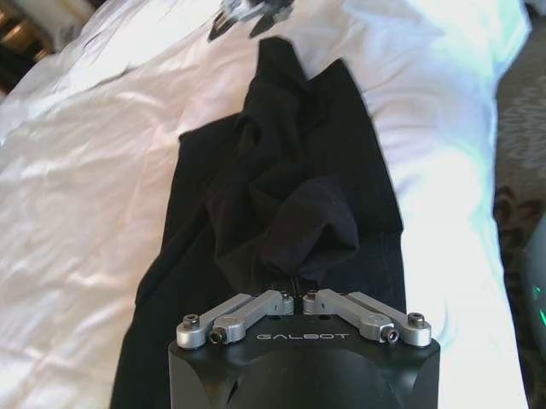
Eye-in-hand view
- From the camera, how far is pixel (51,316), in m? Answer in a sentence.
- The camera sees pixel (51,316) at a depth of 0.477 m.
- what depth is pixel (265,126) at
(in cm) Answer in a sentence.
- The camera is separated from pixel (265,126) by 43.3 cm.
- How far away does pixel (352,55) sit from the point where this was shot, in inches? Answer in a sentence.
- Along the camera's viewing axis, pixel (352,55) is 19.2 in out.
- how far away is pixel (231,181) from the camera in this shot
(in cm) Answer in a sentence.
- From the viewpoint of this photo, pixel (231,181) is 36.9 cm away.
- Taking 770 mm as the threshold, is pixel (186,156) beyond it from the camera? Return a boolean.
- false
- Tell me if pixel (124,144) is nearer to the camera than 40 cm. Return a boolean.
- false
